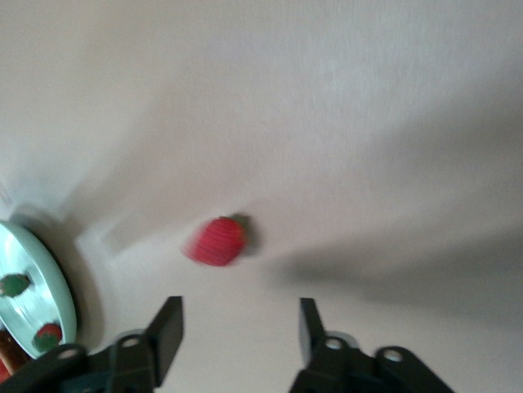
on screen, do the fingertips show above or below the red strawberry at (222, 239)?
below
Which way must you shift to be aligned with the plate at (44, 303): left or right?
left
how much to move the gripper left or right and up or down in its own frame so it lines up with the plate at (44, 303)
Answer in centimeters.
26.4 centimeters to the left / 10.0 centimeters down
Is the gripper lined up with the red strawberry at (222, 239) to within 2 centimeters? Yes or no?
no
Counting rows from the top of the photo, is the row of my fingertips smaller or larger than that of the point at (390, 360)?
smaller
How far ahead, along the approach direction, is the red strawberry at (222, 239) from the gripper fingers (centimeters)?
roughly 4.2 centimeters
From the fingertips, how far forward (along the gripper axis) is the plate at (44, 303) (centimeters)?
roughly 22.5 centimeters
